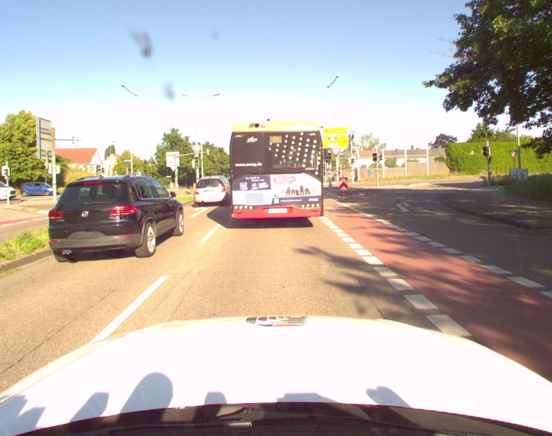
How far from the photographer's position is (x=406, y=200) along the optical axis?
67.0 feet

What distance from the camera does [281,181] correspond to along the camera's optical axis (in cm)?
1012

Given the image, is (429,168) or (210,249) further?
(429,168)

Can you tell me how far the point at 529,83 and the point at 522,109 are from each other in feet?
3.56

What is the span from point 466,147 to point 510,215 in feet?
195

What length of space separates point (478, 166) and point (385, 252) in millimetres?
65043

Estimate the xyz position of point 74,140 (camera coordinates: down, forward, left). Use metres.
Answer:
(-7.59, 36.30, 19.76)

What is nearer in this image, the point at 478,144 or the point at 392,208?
the point at 392,208

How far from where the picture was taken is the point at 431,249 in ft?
25.2

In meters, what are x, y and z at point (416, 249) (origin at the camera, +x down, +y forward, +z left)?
(0.58, 7.75, -2.82)

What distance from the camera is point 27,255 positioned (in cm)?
776

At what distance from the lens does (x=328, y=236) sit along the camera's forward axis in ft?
30.7

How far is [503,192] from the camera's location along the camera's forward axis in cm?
2099

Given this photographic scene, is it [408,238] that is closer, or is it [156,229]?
[156,229]

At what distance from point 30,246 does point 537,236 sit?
1144 cm

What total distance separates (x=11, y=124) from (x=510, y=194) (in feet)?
210

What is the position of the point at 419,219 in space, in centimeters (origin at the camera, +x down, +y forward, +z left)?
(1, 1248, -467)

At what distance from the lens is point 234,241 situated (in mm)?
8989

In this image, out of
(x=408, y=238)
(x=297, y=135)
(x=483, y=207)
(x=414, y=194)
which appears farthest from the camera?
(x=414, y=194)

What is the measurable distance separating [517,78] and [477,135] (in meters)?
62.1

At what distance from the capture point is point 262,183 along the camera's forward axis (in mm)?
10155

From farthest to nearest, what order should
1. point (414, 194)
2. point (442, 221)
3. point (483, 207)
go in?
point (414, 194) → point (483, 207) → point (442, 221)

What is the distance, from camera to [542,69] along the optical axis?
1326 cm
